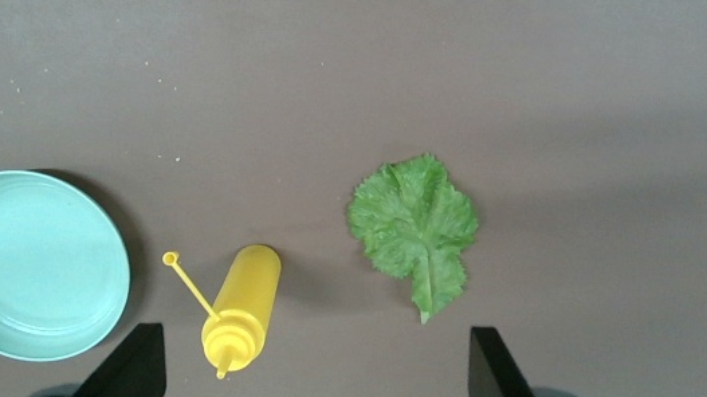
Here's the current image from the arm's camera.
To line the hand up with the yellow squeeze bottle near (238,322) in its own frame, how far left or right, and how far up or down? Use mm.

74 mm left; 93 mm down

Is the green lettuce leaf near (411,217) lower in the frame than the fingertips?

no

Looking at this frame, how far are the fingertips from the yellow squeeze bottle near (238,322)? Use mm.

241 mm

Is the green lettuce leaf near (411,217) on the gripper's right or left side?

right

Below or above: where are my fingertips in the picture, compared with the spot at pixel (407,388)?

above

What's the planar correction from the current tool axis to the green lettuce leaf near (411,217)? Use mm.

67 mm right; 46 mm down

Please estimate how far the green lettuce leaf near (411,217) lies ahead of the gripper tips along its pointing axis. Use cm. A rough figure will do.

34 cm

